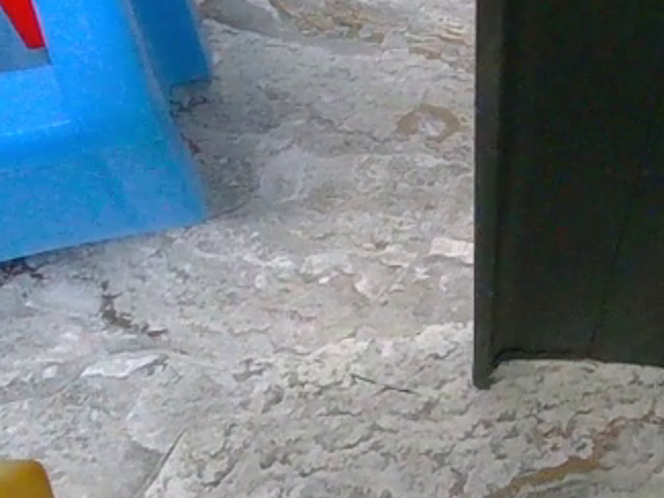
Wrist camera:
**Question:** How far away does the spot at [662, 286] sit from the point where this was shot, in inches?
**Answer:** 5 inches

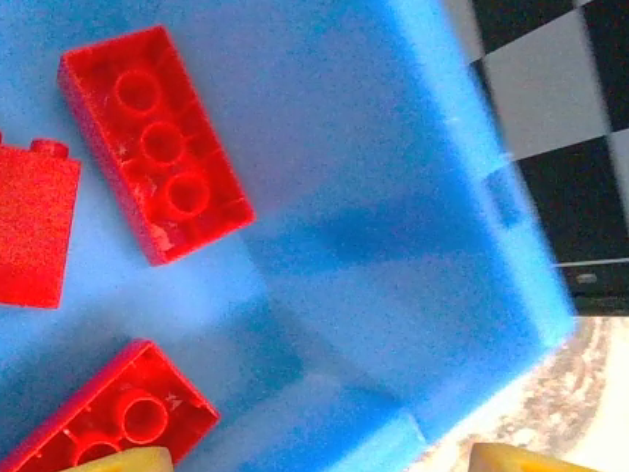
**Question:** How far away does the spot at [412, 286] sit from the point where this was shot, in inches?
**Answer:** 5 inches

